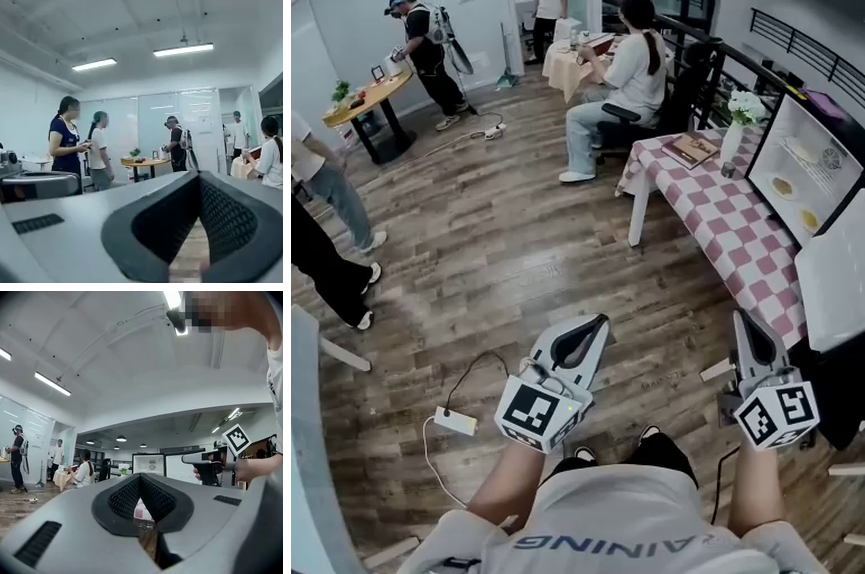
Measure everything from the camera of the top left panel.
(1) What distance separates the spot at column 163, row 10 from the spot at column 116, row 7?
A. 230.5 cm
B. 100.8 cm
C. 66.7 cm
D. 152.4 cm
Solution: B.
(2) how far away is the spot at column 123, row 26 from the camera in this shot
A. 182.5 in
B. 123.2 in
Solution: B.
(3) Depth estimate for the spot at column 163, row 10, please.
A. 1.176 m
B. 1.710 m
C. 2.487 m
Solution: C.
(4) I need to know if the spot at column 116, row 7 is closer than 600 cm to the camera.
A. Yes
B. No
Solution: A.
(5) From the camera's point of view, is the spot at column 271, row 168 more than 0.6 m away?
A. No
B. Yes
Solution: B.
